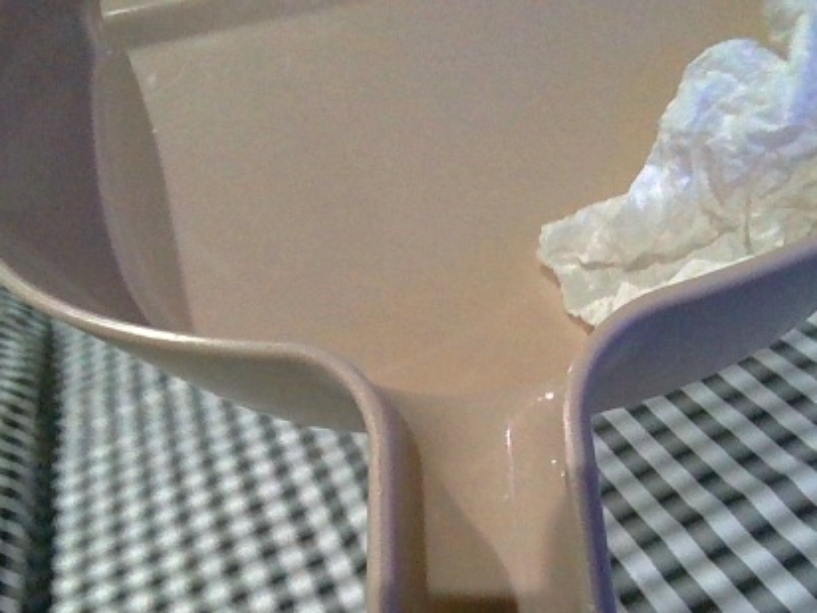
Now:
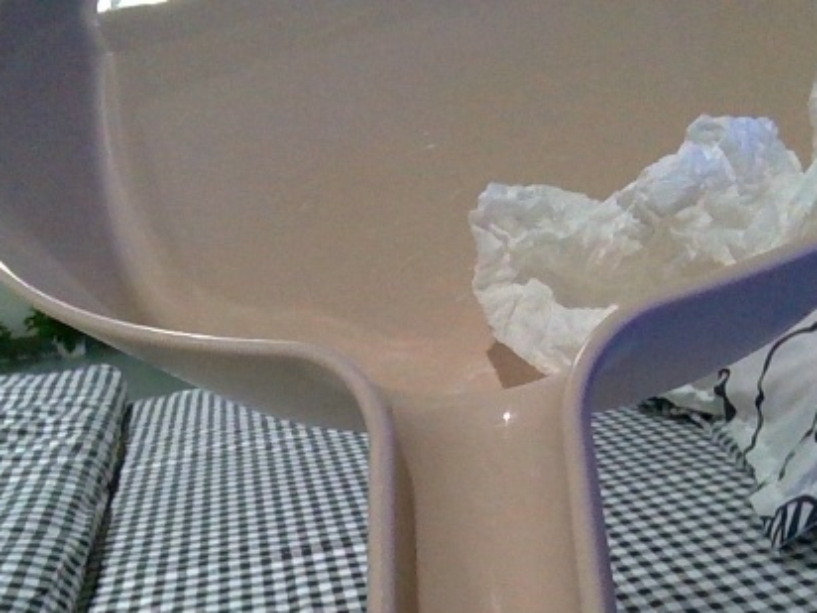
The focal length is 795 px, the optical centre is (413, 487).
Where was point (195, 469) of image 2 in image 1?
hidden
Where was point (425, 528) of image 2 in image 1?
moved
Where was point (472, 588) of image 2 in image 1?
moved
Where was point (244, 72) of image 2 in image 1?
out of view
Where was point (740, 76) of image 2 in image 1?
out of view
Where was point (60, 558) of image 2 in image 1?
out of view
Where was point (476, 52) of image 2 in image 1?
out of view
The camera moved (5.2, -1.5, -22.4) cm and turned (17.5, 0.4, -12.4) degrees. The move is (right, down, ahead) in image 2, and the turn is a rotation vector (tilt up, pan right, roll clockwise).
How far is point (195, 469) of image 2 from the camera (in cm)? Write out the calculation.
Same point in image 1: hidden, so can't triangulate
Depth ≈ 101.1 cm
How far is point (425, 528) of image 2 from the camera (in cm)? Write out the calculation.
Same point in image 1: it moved, so can't triangulate
Depth ≈ 9.7 cm
